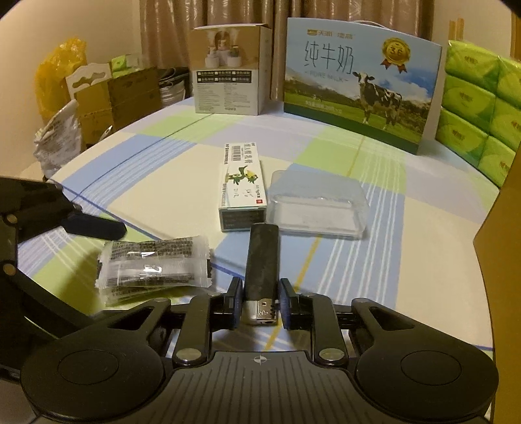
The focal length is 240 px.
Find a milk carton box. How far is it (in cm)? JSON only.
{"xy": [358, 82], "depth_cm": 33.0}
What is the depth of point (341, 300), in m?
0.158
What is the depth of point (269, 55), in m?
0.385
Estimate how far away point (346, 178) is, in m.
0.273
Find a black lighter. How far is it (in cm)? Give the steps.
Pixel: (262, 261)
Endpoints: (245, 273), (278, 275)
Span in the image = sqrt((278 - 245)**2 + (275 - 273)**2) = 33 px
True span ~ 2.1 cm
Depth = focal length * true span / span in the image = 240 * 2.1 / 33 = 15.3 cm
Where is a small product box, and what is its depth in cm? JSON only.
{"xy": [228, 72], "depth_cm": 38.0}
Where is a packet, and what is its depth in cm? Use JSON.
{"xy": [153, 264], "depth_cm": 15.7}
